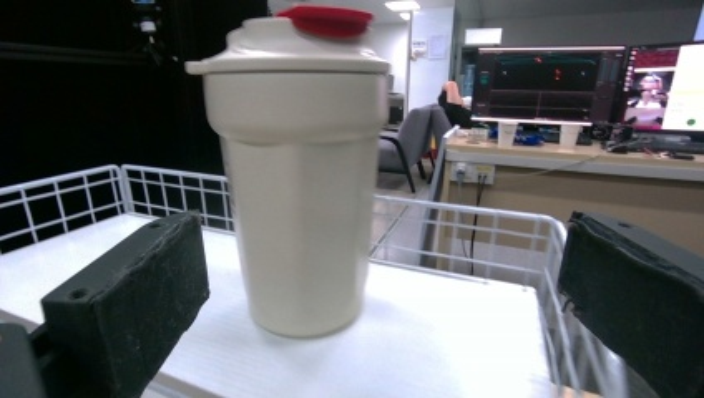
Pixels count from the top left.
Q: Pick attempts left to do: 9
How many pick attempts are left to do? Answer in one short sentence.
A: There are 9 pick attempts left to do.
Q: Give the depth of the surface at (251, 231) relative to the camera. Reply in plain English.
A: Seen from the camera, the surface at (251, 231) lies at a depth of 17.6 centimeters.
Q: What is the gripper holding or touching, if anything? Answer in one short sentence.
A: The gripper is open and isn't holding anything.
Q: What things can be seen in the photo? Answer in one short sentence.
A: There is a cream cup with a red-topped lid, a white wire-edged shelf, a grey chair, a desk with monitors and small cups, and black gripper jaws.
Q: Give me the range from the camera to the tumbler at (301, 166). Reply in plain English.
A: From where the picture was taken, the tumbler at (301, 166) is about 15.7 centimeters away.
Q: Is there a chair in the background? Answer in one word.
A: Yes
